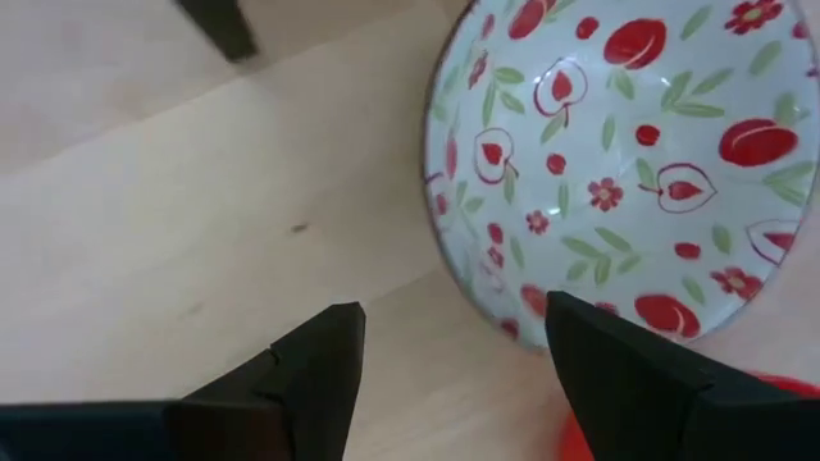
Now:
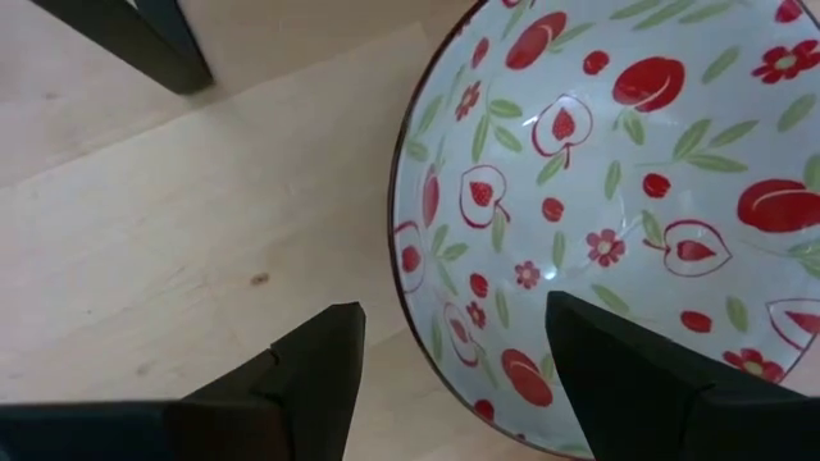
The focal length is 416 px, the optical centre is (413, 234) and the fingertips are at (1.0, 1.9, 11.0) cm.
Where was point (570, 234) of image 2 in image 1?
[573, 185]
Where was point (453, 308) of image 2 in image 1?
[477, 249]
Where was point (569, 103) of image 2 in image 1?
[565, 66]
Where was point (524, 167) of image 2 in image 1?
[529, 127]
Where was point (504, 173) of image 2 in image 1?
[511, 134]
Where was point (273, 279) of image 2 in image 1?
[312, 228]
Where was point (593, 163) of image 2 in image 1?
[590, 119]
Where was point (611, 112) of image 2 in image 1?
[604, 71]
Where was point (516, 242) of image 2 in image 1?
[526, 195]
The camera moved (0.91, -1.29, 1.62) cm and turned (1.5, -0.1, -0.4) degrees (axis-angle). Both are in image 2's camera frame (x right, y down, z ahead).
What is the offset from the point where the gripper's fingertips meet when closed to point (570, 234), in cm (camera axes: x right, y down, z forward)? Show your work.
Match in image 1: (573, 185)
Lens distortion: small
Corrected for the turn = (573, 185) rotated by (-1.5, 0.1, 0.4) degrees = (574, 197)
Disparity in y = 197 - 234 = -37 px
Pixels from centre = 197 - 234 = -37 px
Depth = (focal length * move down - pixels from centre * move ahead) / disparity = (416 * (-1.29) - (-37) * 1.62) / (-37) = (-536.64 - (-59.94)) / (-37) = -476.7 / (-37) = 12.9 cm
Right of the camera = (x - centre x) * depth / focal length = (570 - 413) * 12.9 / 416 = 4.9 cm
Down from the camera = (y - centre y) * depth / focal length = (234 - 234) * 12.9 / 416 = 0.0 cm
Offset = (right, down, depth) - fingertips = (4.9, 0.0, 12.9) - (1.0, 1.9, 11.0) = (3.9, -1.9, 1.9) cm
Between the fingers? no
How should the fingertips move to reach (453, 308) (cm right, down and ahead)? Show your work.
Match in image 1: (477, 249)
Lens distortion: small
Corrected for the turn = (477, 249) rotated by (-1.5, 0.1, 0.4) degrees = (478, 260)
Disparity in y = 260 - 308 = -48 px
Pixels from centre = 260 - 234 = 26 px
Depth = (focal length * move down - pixels from centre * move ahead) / disparity = (416 * (-1.29) - 26 * 1.62) / (-48) = (-536.64 - 42.12) / (-48) = -578.76 / (-48) = 12.1 cm
Right of the camera = (x - centre x) * depth / focal length = (453 - 413) * 12.1 / 416 = 1.2 cm
Down from the camera = (y - centre y) * depth / focal length = (308 - 234) * 12.1 / 416 = 2.2 cm
Offset = (right, down, depth) - fingertips = (1.2, 2.2, 12.1) - (1.0, 1.9, 11.0) = (0.2, 0.3, 1.1) cm
Between the fingers? maybe
